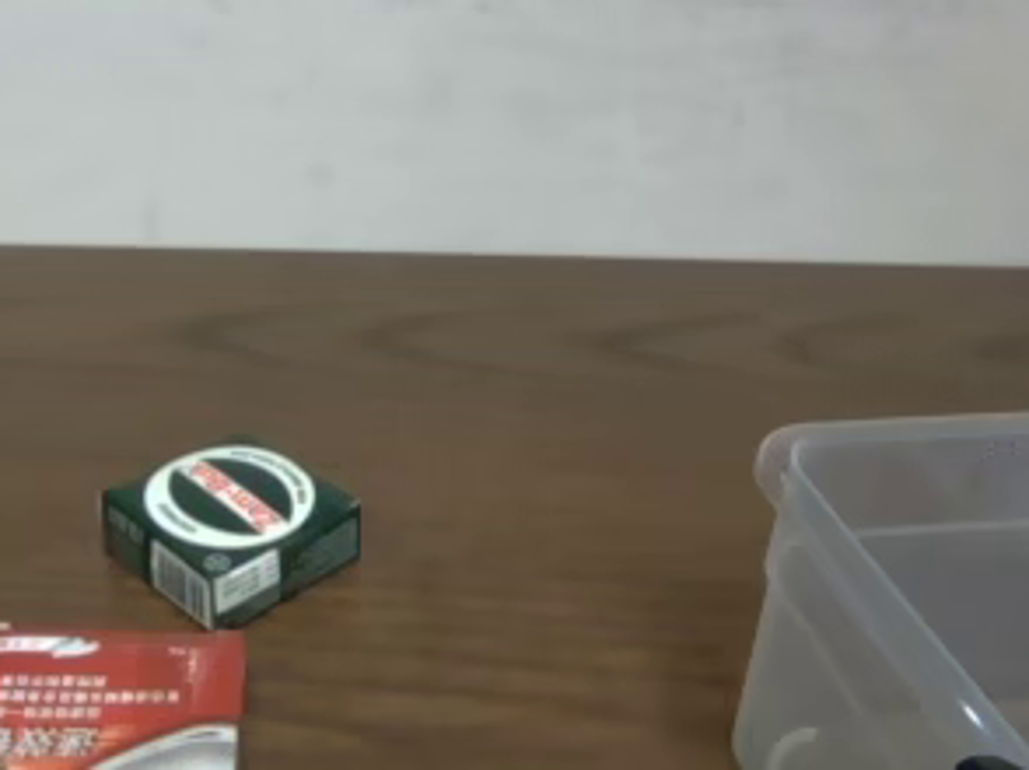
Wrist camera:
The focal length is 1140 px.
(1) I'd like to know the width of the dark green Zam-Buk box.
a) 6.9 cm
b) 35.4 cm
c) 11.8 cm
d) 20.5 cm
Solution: a)
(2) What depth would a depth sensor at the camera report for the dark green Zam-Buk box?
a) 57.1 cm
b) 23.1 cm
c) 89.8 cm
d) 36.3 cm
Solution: d)
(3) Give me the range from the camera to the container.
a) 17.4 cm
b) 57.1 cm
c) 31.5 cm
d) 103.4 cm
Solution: c)
